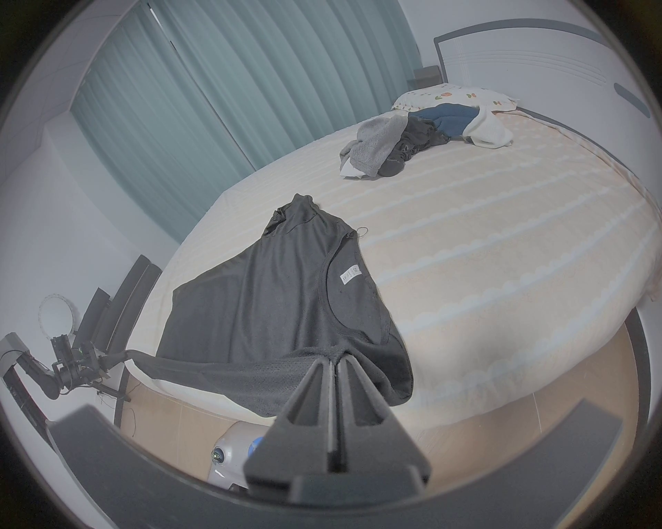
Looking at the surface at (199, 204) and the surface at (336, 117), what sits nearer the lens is the surface at (336, 117).
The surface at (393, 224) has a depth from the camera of thirty centimetres.
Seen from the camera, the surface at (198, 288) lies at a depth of forty-four centimetres.
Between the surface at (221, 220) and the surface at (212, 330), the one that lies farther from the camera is the surface at (221, 220).
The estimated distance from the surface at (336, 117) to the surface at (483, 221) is one hundred fifty-three centimetres.
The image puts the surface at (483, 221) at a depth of twenty-two centimetres.
